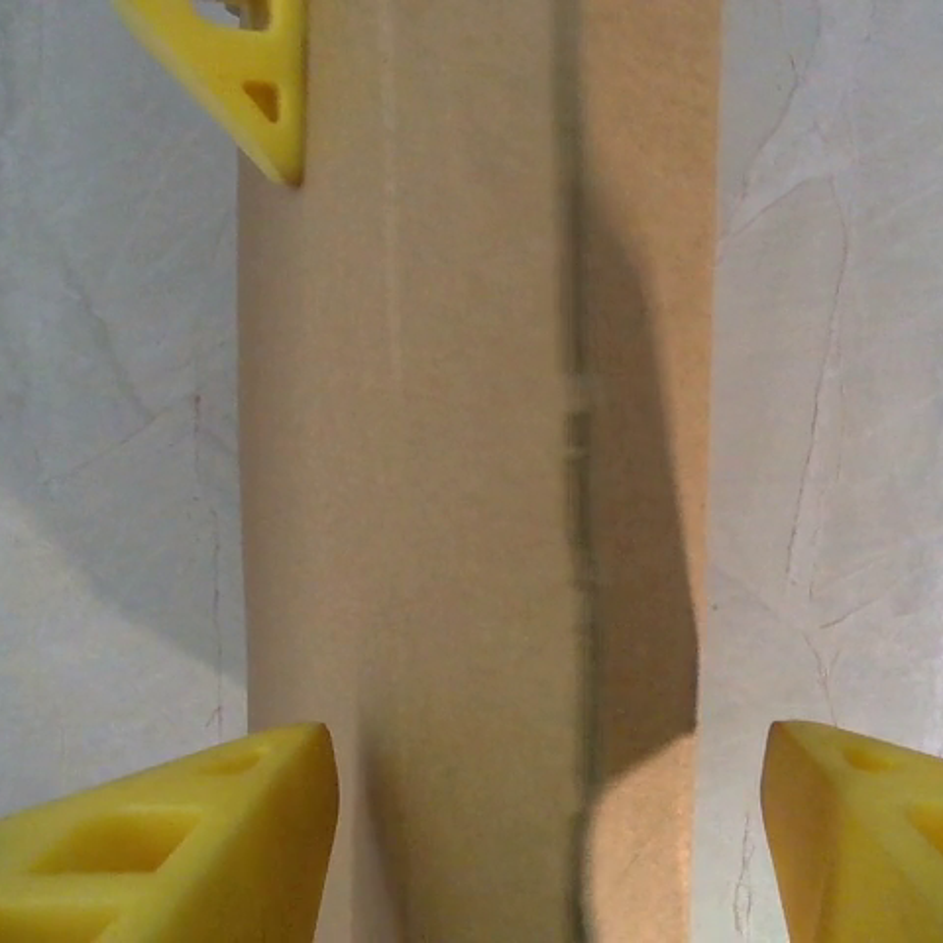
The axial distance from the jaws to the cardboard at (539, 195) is 9 mm.
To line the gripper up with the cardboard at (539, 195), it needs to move 1 mm to the left.
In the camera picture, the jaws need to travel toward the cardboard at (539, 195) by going up.
